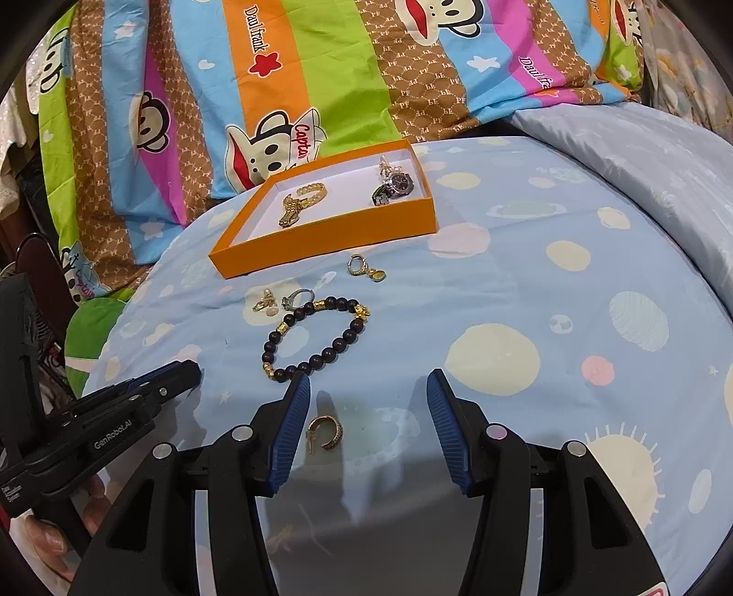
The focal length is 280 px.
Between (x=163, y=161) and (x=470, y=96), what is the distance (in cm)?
70.0

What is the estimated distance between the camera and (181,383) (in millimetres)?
155

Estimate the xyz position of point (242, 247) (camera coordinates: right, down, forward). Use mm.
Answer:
(-112, -54, 230)

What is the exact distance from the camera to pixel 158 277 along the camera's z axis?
333mm

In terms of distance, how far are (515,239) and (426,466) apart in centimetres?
16.6

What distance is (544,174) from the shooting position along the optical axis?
246 mm

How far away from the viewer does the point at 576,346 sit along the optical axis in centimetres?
11.9

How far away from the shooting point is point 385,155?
1.159 ft

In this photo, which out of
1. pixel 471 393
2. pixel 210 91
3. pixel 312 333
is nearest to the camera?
pixel 471 393

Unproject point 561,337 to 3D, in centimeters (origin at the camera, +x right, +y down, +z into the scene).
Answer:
(10.2, 1.5, 12.5)

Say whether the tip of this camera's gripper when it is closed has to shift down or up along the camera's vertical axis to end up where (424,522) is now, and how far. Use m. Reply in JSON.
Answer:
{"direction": "down", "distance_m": 0.050}

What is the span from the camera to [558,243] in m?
0.171

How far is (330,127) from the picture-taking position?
1.478 ft

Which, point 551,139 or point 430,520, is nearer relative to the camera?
point 430,520

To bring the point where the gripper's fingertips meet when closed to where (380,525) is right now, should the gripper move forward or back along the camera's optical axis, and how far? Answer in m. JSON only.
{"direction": "back", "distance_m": 0.036}

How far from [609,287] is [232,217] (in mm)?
461

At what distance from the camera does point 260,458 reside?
0.225ft

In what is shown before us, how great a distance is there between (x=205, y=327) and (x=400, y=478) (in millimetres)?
199

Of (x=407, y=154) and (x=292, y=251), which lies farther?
(x=407, y=154)

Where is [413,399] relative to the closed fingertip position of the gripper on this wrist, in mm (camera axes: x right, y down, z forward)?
(20, 7, 1)

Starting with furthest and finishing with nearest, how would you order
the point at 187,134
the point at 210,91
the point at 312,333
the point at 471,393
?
the point at 187,134 → the point at 210,91 → the point at 312,333 → the point at 471,393

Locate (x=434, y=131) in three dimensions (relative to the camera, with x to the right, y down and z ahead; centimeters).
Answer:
(11.7, -31.1, 42.1)

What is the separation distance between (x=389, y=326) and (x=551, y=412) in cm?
10.1

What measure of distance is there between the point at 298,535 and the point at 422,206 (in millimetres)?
220

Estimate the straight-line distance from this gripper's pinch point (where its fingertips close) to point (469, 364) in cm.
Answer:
5.0

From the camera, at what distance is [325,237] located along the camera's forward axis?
223 mm

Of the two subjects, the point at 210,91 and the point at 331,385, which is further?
the point at 210,91
